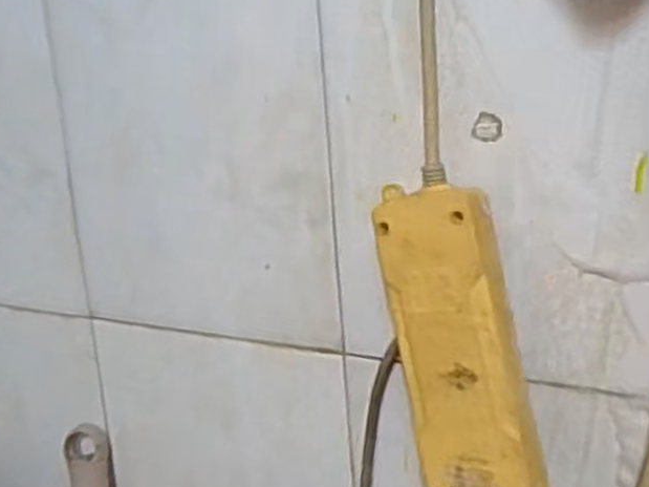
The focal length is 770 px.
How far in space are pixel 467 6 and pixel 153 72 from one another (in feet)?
0.656

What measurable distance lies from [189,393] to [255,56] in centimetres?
24.7

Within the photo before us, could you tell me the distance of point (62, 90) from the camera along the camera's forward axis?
50.9 cm

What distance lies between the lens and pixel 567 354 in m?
0.443

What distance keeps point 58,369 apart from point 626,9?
474 millimetres

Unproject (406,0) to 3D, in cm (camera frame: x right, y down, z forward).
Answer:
(4.2, -12.9, 40.8)

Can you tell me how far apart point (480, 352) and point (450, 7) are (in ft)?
0.565

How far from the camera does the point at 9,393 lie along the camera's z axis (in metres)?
0.634

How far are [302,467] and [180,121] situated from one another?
24.6cm

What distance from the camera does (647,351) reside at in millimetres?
429

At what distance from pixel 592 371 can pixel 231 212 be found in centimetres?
21.9

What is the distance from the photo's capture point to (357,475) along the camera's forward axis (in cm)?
51.9

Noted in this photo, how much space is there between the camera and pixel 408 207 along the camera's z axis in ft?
1.328

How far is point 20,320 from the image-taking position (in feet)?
2.018

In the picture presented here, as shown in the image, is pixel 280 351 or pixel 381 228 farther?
pixel 280 351

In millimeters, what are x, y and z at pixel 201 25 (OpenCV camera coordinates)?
(-75, -135, 458)

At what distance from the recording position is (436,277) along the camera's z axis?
0.403 meters

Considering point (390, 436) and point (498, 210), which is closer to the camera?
point (498, 210)

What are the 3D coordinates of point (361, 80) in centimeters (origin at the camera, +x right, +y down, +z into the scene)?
(2.0, -9.2, 43.4)

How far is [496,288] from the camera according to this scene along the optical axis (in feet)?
1.318
